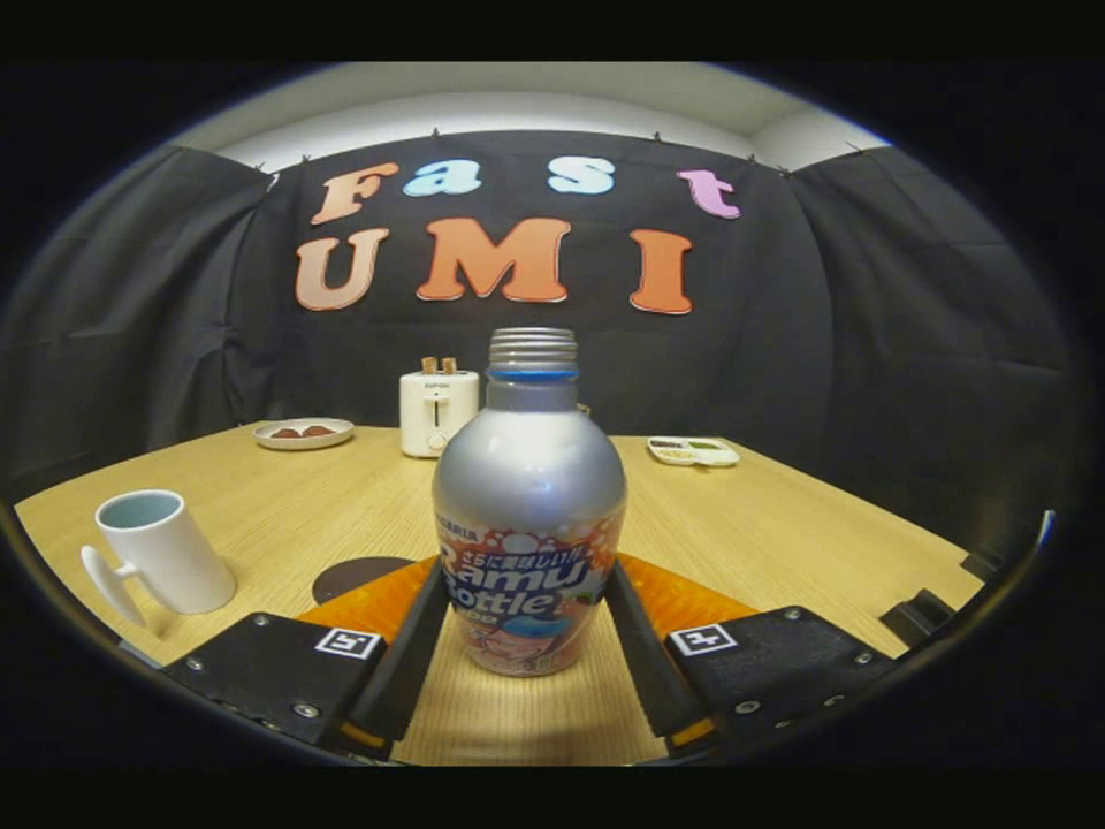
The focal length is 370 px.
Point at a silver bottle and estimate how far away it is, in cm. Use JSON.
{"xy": [530, 508], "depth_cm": 10.3}
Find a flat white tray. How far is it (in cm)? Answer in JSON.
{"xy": [693, 450], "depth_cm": 62.4}
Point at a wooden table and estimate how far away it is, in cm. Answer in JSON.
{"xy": [782, 541], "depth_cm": 29.4}
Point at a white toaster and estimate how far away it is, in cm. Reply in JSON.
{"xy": [439, 411], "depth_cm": 62.3}
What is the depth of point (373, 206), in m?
0.849
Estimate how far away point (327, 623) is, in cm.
8.3
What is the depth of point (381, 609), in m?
0.099
